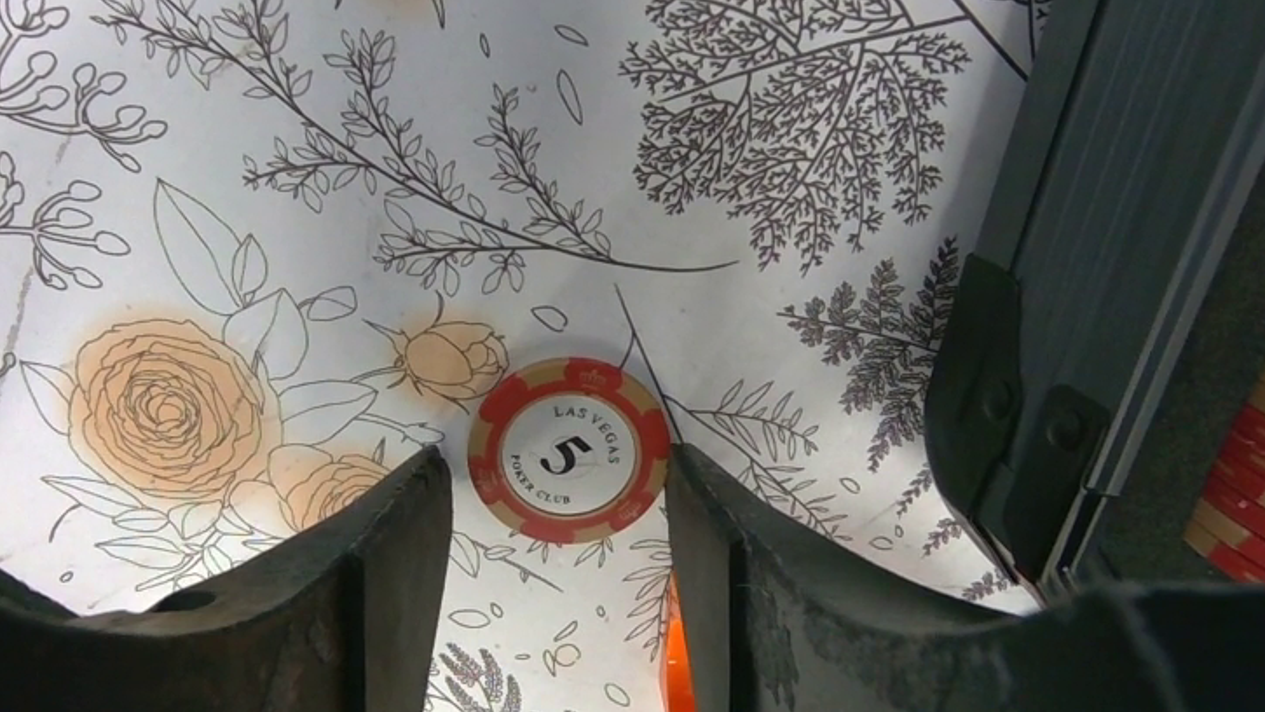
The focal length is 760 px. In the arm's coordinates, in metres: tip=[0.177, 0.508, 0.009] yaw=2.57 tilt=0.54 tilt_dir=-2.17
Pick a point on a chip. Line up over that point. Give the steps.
Chip: pixel (567, 442)
Spot straight below the gripper: (557, 459)
Error right in the image ≈ 0.002 m
Error up in the image ≈ 0.004 m
Image right, in the arm's axes = (cos(yaw), sin(yaw)) = (cos(2.57), sin(2.57)) = (-0.841, 0.541)
Image up, in the arm's axes = (-sin(yaw), cos(yaw)) = (-0.541, -0.841)
Move = error right × image right + error up × image up = 0.002 × (-0.841, 0.541) + 0.004 × (-0.541, -0.841) = (-0.004, -0.002) m
Goal = tip + move = (0.177, 0.508) + (-0.004, -0.002) = (0.173, 0.506) m
Distance to move = √((-0.004)² + (-0.002)²) = 0.004 m
Lined up to begin with (within 0.02 m)? 0.004 < 0.02, so yes
